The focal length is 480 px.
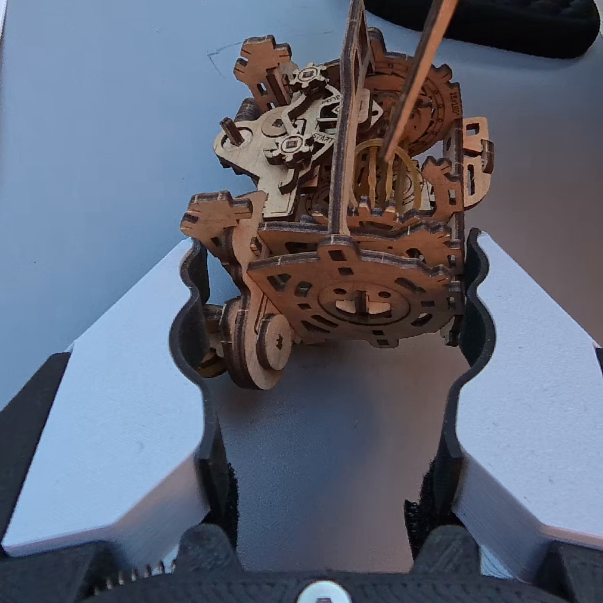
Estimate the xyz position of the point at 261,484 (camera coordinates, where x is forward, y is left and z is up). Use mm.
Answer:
(149, 11, -55)

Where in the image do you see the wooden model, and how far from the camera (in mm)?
(342,251), 104 mm

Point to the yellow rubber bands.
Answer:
[386,177]

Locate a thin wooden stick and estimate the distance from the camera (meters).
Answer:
(423, 65), 0.115 meters

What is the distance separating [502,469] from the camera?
0.221 feet

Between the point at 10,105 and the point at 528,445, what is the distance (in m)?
0.204

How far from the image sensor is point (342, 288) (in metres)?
0.116

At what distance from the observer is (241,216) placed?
112 mm

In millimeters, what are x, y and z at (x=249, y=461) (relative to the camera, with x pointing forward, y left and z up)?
(151, 15, -48)

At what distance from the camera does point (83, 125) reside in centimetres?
18.7

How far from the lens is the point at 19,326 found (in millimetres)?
153

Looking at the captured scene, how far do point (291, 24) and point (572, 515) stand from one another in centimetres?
25.0

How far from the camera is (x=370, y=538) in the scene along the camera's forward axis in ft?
0.489

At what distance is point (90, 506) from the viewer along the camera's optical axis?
6.8 cm

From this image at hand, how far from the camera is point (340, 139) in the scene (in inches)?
4.43
